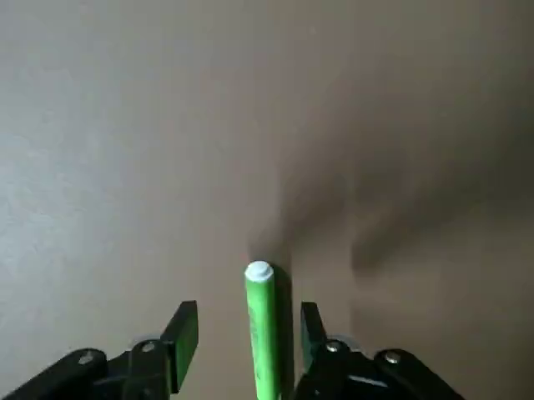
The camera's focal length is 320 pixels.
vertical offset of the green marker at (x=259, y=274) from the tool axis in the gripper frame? You need 1.5 cm up.
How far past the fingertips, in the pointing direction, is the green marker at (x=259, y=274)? It's 1.5 cm.
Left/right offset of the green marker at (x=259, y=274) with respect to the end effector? Around 0.4 cm right.
